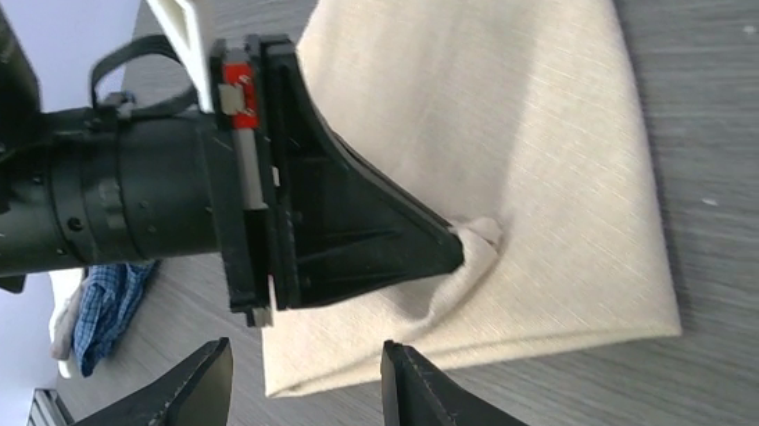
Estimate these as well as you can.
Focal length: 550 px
lateral correction for the blue cloth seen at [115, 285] (centimeters; use signs: + is right):
-19.4
the blue cloth depth value (centimeters):
52.7
